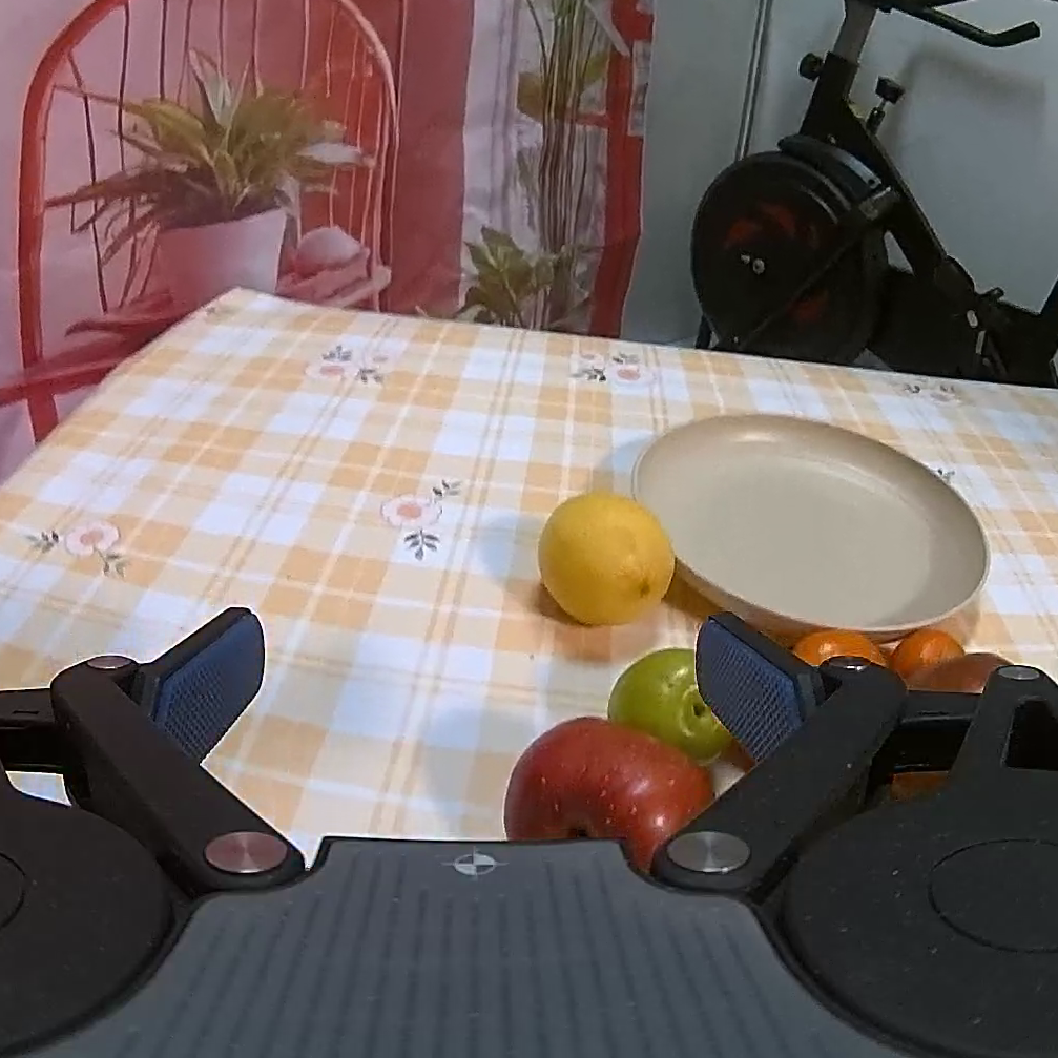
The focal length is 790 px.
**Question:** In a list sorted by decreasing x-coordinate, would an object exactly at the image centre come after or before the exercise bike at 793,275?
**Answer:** after

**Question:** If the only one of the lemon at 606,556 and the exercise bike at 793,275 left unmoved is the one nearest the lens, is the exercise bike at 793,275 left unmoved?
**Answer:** no

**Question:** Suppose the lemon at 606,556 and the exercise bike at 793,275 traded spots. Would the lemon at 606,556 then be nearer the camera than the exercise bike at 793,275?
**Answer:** no

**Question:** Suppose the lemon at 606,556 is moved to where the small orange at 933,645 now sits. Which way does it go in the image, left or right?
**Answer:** right

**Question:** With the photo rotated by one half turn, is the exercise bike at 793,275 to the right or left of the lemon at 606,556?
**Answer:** left

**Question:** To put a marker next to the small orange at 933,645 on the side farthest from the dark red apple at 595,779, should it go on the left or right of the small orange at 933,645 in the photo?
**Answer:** right

